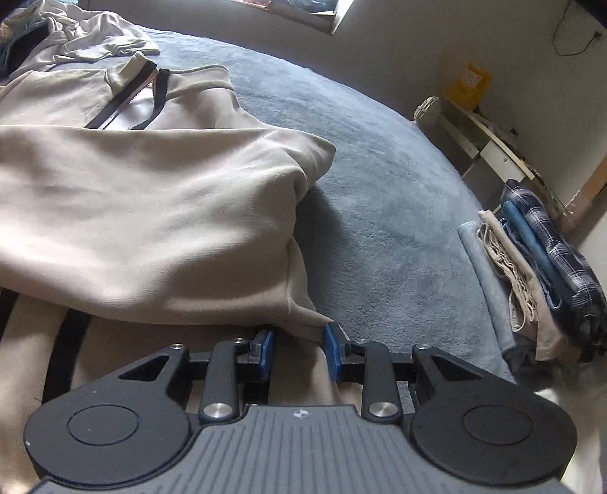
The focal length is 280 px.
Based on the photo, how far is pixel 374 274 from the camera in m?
0.242

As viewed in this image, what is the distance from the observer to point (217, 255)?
12.7 cm

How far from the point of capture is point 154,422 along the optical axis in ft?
0.160

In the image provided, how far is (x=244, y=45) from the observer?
1.114m

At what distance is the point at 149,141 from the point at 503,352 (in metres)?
0.418

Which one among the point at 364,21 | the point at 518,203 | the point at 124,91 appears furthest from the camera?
the point at 364,21

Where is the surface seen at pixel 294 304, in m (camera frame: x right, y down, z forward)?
(-0.003, 0.022, 0.138)

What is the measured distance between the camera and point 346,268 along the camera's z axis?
0.231 m

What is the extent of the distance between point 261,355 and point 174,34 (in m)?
0.896

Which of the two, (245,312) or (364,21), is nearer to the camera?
(245,312)

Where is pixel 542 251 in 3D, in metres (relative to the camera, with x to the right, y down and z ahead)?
(0.286, -0.010, 0.245)

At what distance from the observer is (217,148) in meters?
0.190

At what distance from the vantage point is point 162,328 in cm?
11.8

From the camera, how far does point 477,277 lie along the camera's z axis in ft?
1.108

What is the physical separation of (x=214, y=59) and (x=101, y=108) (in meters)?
0.355

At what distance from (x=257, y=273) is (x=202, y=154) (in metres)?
0.107

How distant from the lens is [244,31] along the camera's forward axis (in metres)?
1.056

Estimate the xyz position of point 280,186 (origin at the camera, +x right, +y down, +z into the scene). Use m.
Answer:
(-0.012, -0.043, 0.161)

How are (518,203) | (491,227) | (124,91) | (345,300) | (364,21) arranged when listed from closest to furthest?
(345,300) → (124,91) → (518,203) → (491,227) → (364,21)

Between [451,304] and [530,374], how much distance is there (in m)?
0.173

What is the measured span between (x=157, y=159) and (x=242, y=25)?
1.395 metres

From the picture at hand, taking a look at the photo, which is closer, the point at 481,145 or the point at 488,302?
the point at 488,302

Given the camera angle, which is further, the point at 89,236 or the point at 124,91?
the point at 124,91
